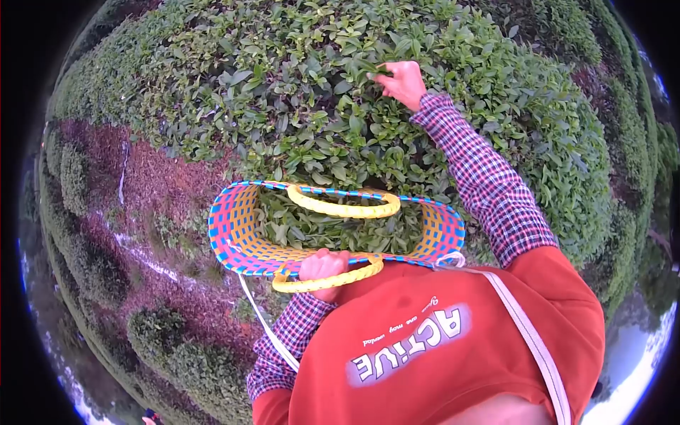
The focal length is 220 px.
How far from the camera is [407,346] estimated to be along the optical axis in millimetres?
183

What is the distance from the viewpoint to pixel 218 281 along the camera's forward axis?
1.355 meters

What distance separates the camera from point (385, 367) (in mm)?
171

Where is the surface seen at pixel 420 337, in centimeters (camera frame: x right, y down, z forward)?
(6.2, 11.0, 17.7)

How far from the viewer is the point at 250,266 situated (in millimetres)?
389

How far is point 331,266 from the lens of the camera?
0.333 meters

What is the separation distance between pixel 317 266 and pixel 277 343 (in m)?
0.150

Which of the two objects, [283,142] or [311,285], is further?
[283,142]

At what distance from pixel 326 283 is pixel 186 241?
183.4cm

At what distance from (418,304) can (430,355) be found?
74 mm

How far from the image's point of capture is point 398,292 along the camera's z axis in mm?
256

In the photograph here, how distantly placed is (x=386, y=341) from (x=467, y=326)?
8.5cm

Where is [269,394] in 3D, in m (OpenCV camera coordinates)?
(-0.123, 0.251, 0.221)

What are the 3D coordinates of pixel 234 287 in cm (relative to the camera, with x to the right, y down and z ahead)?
(-94.7, 52.6, 148.0)

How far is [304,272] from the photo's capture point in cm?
34.3

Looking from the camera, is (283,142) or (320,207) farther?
(283,142)

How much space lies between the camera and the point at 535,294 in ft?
0.492

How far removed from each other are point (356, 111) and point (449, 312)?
355mm

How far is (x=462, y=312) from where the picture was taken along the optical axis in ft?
0.615

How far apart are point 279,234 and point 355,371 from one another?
1.254 feet
